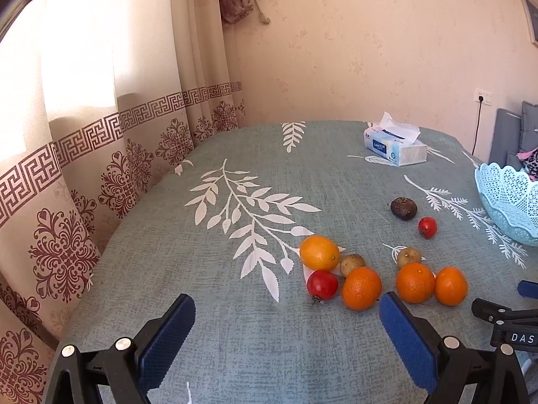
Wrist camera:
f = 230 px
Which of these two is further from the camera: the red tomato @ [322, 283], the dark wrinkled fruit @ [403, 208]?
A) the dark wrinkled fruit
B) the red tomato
A

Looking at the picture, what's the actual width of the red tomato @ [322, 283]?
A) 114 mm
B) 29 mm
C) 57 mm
B

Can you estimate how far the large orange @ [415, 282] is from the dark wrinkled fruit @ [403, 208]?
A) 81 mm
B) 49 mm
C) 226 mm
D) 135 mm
D

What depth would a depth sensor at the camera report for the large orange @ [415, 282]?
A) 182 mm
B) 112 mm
A

